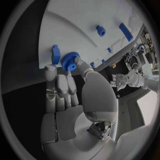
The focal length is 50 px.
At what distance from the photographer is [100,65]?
1.280ft

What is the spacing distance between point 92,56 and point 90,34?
9.8cm

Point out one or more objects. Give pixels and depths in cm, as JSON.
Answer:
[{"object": "gear", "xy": [69, 60], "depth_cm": 12.1}, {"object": "short blue block", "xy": [55, 55], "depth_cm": 6.2}]

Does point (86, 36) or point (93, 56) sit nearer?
point (86, 36)

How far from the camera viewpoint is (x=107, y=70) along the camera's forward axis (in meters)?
2.381

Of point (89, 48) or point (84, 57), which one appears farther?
point (84, 57)

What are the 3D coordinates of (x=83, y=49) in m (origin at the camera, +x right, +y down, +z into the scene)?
(0.013, -0.069, 0.115)

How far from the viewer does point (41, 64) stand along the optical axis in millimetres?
92

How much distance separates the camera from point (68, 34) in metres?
0.065

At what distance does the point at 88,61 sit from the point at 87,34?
0.127 m

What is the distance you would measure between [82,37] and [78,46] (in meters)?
0.025

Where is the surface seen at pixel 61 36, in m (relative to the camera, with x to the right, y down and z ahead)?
(-0.031, -0.062, 0.062)

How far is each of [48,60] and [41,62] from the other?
20mm

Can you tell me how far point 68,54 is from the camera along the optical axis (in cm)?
10.6

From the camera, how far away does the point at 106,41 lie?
0.112 metres

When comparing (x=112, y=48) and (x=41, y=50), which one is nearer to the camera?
(x=41, y=50)

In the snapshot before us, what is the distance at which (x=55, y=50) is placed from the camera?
6.5 cm

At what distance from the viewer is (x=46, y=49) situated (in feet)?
0.223
